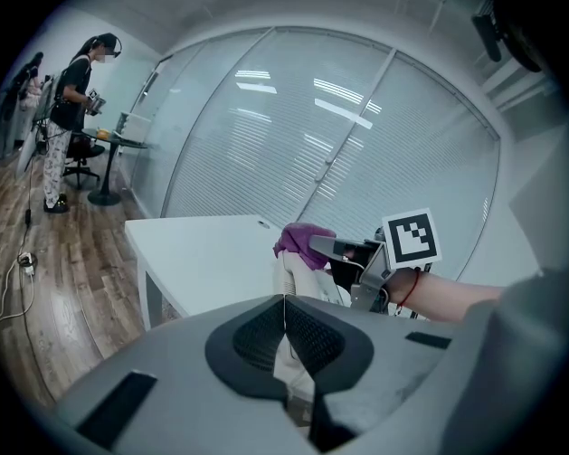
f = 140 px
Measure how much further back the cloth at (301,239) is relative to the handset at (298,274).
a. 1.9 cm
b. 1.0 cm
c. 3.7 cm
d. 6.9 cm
c.
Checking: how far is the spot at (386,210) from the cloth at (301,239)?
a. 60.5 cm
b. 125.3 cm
a.
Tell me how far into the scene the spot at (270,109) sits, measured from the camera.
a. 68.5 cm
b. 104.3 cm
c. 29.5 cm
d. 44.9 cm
a.
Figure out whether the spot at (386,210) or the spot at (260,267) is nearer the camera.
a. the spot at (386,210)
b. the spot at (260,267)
b.
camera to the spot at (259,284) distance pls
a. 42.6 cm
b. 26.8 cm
b.
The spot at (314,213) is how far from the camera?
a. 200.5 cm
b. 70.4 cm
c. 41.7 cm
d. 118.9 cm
b.
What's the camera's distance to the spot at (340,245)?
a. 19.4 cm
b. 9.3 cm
a.
